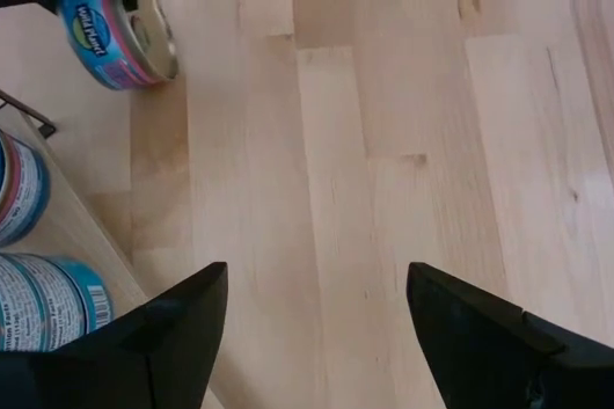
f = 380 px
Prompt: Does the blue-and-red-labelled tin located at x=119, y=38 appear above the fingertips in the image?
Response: Yes.

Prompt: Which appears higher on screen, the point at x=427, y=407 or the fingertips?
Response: In the frame, the fingertips appear higher than the point at x=427, y=407.

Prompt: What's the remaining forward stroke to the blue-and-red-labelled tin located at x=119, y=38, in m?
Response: Along the tool axis, the blue-and-red-labelled tin located at x=119, y=38 sits beyond the tool tip by 0.156 metres.

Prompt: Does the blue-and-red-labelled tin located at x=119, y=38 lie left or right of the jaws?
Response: To bring the tool in line with the blue-and-red-labelled tin located at x=119, y=38, nudge it left.

